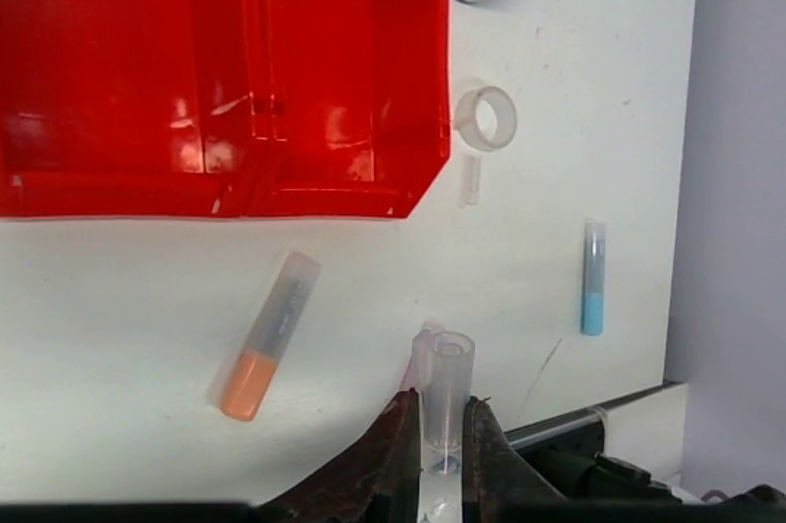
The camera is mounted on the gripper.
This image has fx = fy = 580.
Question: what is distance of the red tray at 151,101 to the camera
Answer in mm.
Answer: 322 mm

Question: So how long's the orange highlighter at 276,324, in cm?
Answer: 11.8 cm

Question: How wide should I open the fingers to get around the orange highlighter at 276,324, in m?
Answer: 0.024 m

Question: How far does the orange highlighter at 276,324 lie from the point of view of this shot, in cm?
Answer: 38.6 cm

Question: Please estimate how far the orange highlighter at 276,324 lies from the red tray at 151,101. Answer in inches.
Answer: 5.8 in

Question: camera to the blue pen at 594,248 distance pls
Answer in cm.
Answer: 60.2 cm

